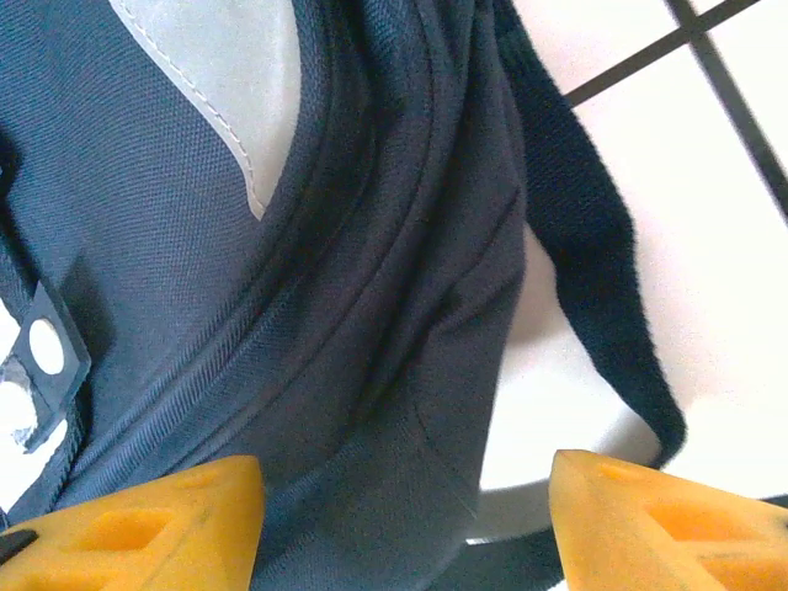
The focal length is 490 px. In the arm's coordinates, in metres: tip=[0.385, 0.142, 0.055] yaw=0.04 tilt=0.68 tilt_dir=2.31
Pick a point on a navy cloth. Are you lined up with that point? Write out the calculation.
Navy cloth: pixel (324, 337)
Going straight down, the gripper lands at: (406, 478)
Error right in the image ≈ -0.009 m
Error up in the image ≈ 0.027 m
Image right, in the arm's axes = (cos(yaw), sin(yaw)) = (cos(0.04), sin(0.04)) = (0.999, 0.040)
Image up, in the arm's axes = (-sin(yaw), cos(yaw)) = (-0.040, 0.999)
Move = error right * image right + error up * image up = -0.009 * (0.999, 0.040) + 0.027 * (-0.040, 0.999) = (-0.010, 0.027) m
Goal = tip + move = (0.385, 0.142) + (-0.010, 0.027) = (0.375, 0.169) m
Length of the move = sqrt((-0.010)^2 + 0.027^2) = 0.029 m
Lined up (within 0.02 m)? 0.029 >= 0.02, so no
